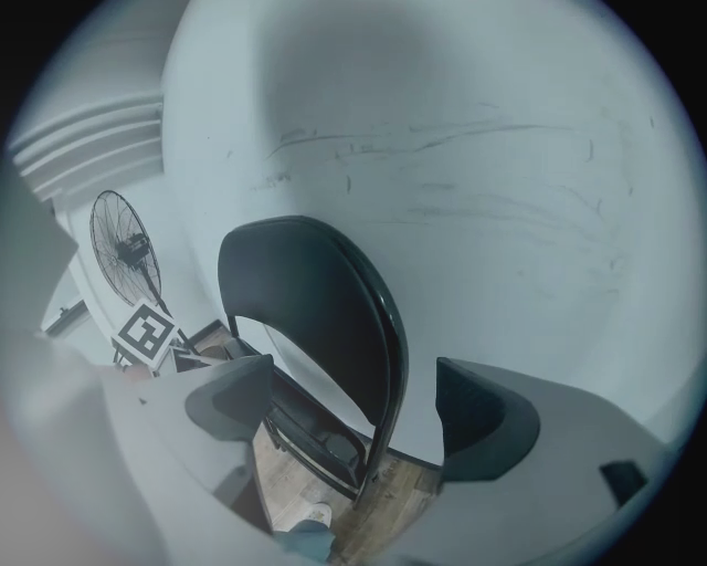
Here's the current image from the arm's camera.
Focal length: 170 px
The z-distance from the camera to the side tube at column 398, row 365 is 127 millimetres.
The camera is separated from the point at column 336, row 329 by 160 millimetres.
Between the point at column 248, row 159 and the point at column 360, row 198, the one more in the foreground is the point at column 360, row 198.
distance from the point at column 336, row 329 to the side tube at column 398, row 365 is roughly 67 millimetres
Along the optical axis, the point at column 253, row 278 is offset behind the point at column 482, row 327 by 41 millimetres.
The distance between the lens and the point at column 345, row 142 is 115 millimetres.
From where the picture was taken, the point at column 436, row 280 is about 129 millimetres away.
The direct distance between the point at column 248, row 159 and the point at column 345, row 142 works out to 168 millimetres.
